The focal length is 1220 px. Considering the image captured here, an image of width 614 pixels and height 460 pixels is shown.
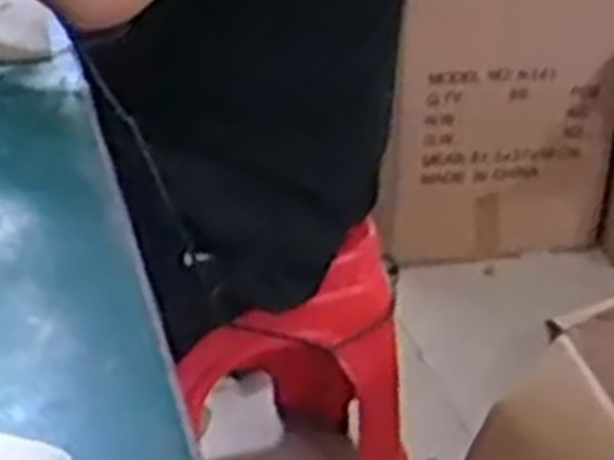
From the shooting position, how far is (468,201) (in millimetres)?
1934

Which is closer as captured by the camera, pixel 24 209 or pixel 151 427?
pixel 151 427

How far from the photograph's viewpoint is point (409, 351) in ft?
6.274

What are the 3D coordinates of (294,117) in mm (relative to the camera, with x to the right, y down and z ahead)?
(-12, -107, 1166)

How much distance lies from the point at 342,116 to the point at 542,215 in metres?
0.824

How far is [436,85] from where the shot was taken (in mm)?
1791

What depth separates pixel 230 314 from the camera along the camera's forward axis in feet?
3.397

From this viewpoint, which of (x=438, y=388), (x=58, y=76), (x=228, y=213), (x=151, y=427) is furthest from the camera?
(x=438, y=388)

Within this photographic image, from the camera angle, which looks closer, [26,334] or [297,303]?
[26,334]

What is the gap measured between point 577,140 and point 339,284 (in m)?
0.760

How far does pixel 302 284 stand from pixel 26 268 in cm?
55.1

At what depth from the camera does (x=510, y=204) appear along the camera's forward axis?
76.11 inches

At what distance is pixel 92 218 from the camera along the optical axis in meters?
0.695

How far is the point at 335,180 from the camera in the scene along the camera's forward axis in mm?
1233

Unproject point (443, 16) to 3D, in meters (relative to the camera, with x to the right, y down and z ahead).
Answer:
(0.192, -0.300, 1.707)

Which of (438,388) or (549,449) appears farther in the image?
(438,388)

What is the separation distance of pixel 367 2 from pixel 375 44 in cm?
5.4

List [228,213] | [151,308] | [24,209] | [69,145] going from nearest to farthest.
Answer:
[151,308] → [24,209] → [69,145] → [228,213]

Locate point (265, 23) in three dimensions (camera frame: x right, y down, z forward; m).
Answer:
(-0.037, -0.183, 1.077)

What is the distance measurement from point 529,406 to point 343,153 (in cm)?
31.0

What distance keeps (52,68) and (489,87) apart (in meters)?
1.054

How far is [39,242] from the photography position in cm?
66.9

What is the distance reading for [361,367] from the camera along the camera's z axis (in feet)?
4.156
